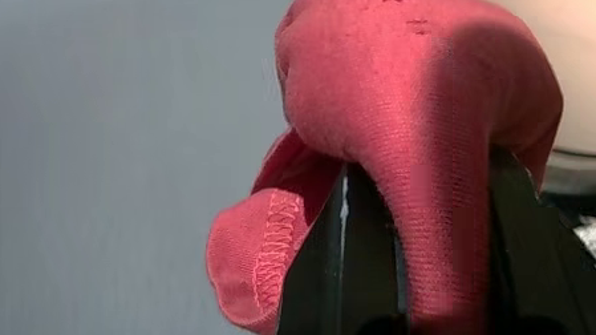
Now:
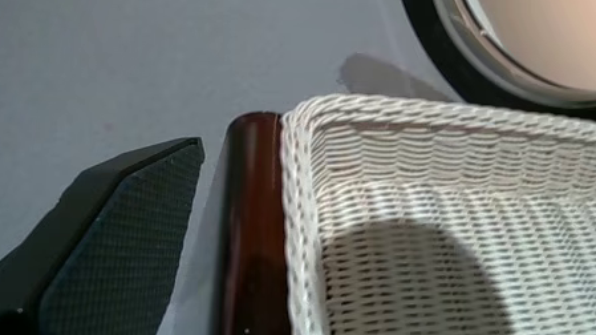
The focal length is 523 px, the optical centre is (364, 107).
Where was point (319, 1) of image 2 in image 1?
hidden
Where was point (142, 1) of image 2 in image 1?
[151, 151]
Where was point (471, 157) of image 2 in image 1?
hidden
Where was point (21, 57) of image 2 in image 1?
[53, 245]
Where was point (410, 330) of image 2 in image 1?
out of view
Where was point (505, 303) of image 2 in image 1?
out of view
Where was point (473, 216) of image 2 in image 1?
out of view
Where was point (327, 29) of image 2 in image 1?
hidden
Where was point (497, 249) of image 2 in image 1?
out of view
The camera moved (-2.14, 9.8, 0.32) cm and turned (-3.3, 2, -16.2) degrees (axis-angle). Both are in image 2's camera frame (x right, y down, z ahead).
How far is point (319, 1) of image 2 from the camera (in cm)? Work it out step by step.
In image 1: hidden, so can't triangulate
Depth by eye ≈ 100.6 cm
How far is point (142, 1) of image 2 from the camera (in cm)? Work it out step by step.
In image 1: (151, 151)
Lens distortion: small
Without the rotation = (151, 151) rotated by (3.3, -2, 16.2) degrees = (130, 57)
Disparity in y = 57 - 1 = 56 px
Pixels from centre = 57 - 107 = -50 px
Depth = (focal length · move down - pixels from centre · move ahead) / disparity = (523 · 9.8 - (-50) · 0.32) / 56 = (5125.4 - (-16)) / 56 = 5141.4 / 56 = 91.8 cm
